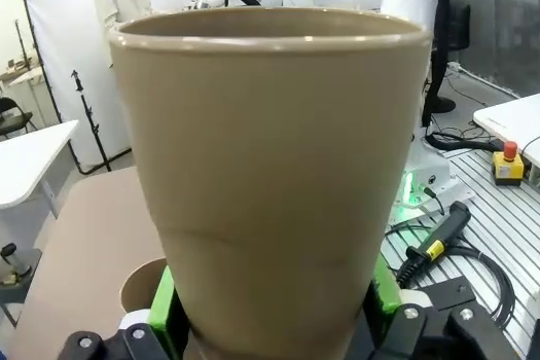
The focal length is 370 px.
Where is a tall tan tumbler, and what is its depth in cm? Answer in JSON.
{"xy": [274, 116], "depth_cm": 6.0}
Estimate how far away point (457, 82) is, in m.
3.298
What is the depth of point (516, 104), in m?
1.020
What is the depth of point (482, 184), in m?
0.825
